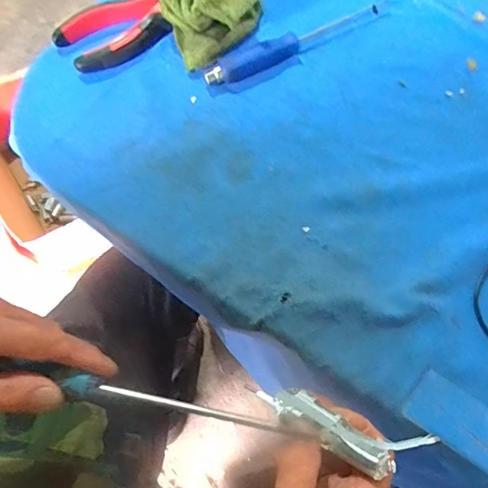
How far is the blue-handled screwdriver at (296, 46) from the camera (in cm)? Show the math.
Edge pixels: (208, 86), (372, 4)
True size across the view ≈ 16.9 cm
Size in pixels = √((372 - 208)² + (86 - 4)²) = 183 px
Focal length ≈ 460 px
Distance from the camera = focal length × true size / size in pixels = 460 × 16.9 / 183 = 42.5 cm
